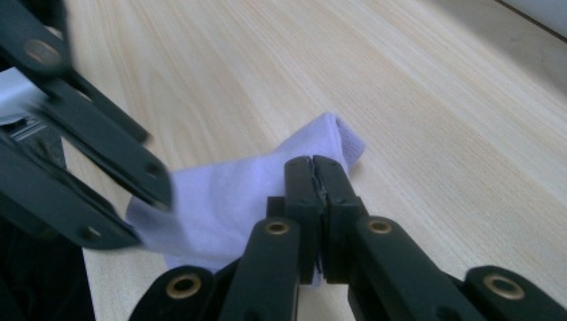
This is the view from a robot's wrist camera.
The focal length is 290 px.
Please tell me whether the cloth seen at (221, 201) or point (169, 138) is farther from the camera. -> Point (169, 138).
In terms of depth, which comes first from the camera: point (338, 197) or point (329, 289)? -> Point (338, 197).
Point (428, 58) is how far from the camera (centimeters)? -> 16.5 centimetres.
Guess how far point (379, 36) is from the lens. Use centimeters. -> 17.9 centimetres.
Check the photo: how much farther is point (129, 80) than point (514, 165) (centimeters)? -> 6.2 centimetres.
Length of the straight line joining point (379, 36) and the cloth seen at (221, 201) (centimeters)? -> 14.4 centimetres.
